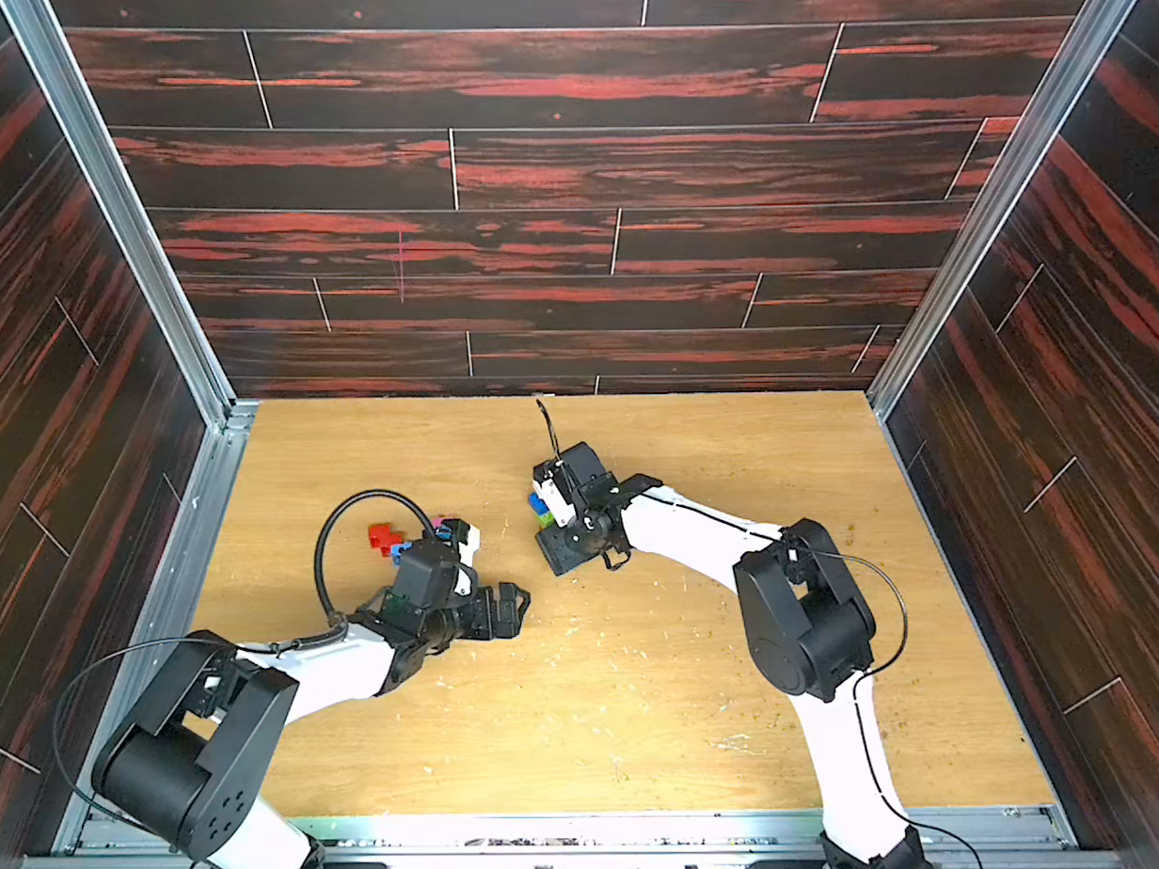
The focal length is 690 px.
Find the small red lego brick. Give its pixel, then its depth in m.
(378, 533), 1.045 m
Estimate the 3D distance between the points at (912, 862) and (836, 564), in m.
0.32
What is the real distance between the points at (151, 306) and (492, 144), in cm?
57.3
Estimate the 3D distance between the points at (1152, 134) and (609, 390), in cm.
73.5
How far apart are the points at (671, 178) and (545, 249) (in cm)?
19.5
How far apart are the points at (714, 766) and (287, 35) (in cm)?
100.0
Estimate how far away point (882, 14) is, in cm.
77.2
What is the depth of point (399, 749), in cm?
86.2
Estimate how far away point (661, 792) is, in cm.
83.0
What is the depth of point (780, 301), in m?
1.09
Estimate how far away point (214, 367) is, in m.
1.19
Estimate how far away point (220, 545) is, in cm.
106.2
